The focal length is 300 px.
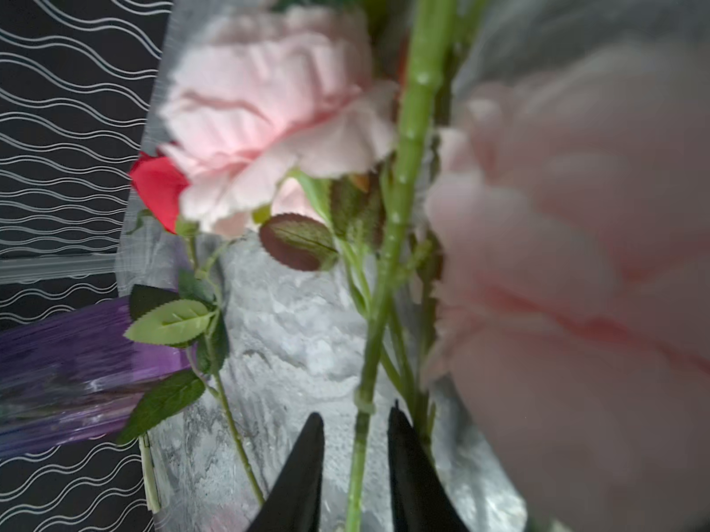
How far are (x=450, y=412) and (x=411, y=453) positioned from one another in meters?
0.033

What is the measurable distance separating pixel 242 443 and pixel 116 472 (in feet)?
2.043

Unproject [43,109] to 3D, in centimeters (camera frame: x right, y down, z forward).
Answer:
(-37.4, -17.6, 35.5)

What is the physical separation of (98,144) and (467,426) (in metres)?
0.559

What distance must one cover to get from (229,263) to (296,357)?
0.309 ft

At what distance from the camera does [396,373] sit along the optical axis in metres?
0.108

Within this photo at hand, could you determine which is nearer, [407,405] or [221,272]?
[407,405]

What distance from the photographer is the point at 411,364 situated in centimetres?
10.6

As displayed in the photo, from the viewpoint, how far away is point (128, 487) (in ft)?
2.060

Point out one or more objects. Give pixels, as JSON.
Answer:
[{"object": "single green stem", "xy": [399, 193]}]

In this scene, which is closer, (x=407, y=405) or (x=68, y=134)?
(x=407, y=405)

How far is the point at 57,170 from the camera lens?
1.461 ft

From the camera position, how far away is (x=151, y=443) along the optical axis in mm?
526

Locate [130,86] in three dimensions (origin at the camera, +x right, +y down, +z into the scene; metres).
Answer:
(-0.271, -0.204, 0.356)

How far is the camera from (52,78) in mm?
326

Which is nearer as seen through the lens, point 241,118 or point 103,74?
point 241,118

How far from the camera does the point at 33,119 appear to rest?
1.184ft

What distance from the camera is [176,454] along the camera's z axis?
0.391 m
